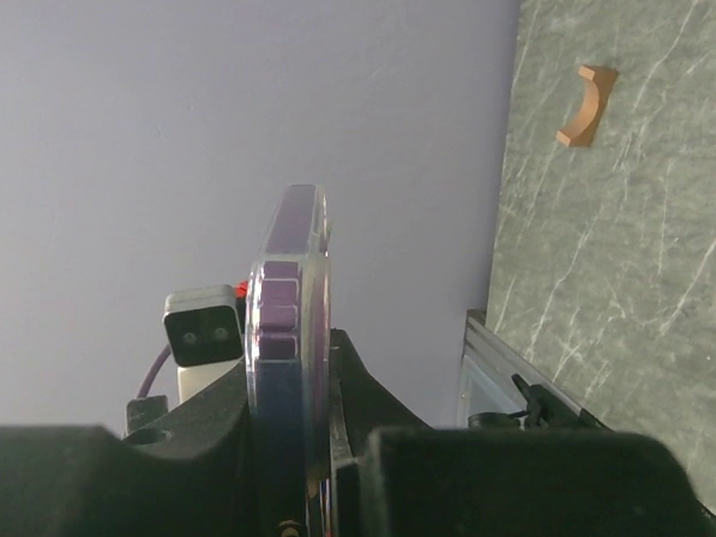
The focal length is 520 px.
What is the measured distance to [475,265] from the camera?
2.631 feet

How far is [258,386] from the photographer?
84 millimetres

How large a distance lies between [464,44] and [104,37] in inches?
18.01

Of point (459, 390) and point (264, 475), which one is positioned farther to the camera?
point (459, 390)

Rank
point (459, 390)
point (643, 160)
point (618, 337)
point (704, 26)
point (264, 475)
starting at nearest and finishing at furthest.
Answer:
point (264, 475)
point (704, 26)
point (643, 160)
point (618, 337)
point (459, 390)

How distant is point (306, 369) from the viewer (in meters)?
0.084

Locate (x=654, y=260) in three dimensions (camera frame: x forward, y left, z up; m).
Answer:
(0.472, -0.261, 0.007)

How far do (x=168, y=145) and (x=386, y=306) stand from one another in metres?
0.382

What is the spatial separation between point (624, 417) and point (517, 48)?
0.460m

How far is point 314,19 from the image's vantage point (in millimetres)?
653

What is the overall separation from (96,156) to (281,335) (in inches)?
25.99

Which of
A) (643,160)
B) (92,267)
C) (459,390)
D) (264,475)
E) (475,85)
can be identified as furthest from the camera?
(459,390)

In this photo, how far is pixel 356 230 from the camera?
0.744 meters

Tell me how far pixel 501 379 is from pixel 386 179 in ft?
1.049

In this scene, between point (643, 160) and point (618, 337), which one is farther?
point (618, 337)

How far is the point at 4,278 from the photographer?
655 mm

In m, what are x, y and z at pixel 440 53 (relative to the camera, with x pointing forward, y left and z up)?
(0.700, -0.110, 0.287)

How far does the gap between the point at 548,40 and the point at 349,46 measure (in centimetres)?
24.0

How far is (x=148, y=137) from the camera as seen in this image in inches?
25.47

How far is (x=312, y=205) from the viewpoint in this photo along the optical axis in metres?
0.115

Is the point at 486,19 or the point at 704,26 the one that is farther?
the point at 486,19

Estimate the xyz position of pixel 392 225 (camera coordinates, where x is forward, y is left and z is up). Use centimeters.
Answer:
(75.4, -4.9, 6.1)

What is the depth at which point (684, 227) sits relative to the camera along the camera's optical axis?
0.440 m
